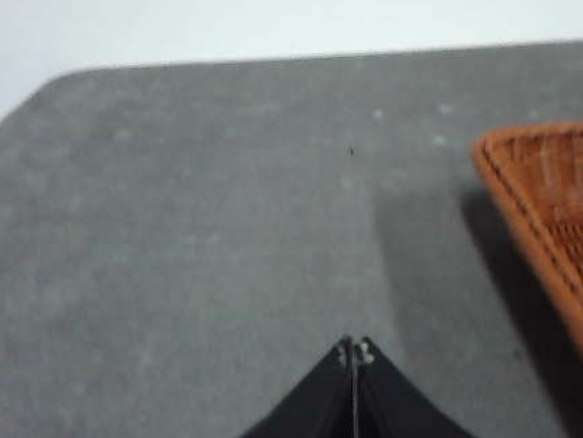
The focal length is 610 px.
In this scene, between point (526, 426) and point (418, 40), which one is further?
point (418, 40)

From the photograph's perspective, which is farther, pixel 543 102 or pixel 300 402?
pixel 543 102

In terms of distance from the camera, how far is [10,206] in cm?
47.5

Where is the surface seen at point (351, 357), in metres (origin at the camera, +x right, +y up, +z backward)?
(0.012, -0.027, -0.119)

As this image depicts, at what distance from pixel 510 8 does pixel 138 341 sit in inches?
23.49

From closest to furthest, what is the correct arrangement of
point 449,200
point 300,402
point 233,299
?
point 300,402 < point 233,299 < point 449,200

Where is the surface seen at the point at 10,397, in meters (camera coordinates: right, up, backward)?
(-0.133, -0.085, -0.308)

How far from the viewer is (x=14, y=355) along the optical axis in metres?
0.33

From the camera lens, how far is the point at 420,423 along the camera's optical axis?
3.54 inches

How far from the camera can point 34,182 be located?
1.659 feet

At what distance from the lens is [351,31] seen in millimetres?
728

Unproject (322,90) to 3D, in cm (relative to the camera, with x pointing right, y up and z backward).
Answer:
(3.2, 13.4, -64.1)

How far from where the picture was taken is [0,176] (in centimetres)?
52.1

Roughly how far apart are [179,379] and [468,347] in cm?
14.4

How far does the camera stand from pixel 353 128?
21.66 inches

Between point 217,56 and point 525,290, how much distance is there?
519 mm

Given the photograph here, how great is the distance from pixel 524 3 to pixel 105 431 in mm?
656

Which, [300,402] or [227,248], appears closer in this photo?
[300,402]

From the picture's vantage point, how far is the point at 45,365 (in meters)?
0.33

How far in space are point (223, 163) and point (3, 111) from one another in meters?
0.40

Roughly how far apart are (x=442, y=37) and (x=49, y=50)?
45.5cm

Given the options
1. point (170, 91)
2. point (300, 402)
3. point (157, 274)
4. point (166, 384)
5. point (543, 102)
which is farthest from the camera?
point (170, 91)

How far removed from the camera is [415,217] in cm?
41.3
